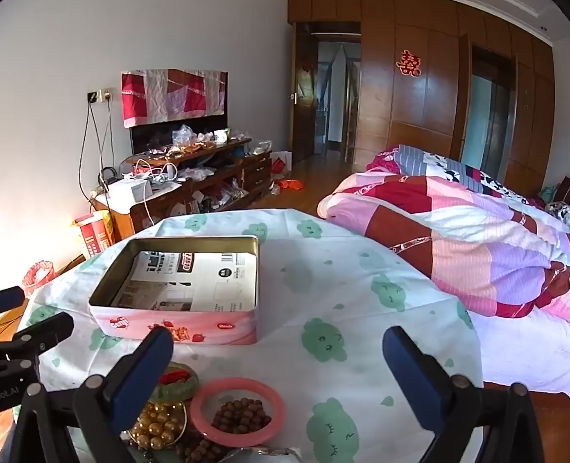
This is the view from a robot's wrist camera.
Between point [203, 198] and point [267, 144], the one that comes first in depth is point [203, 198].
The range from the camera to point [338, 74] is 12 ft.
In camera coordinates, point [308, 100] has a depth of 11 ft.
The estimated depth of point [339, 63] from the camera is 12 ft.
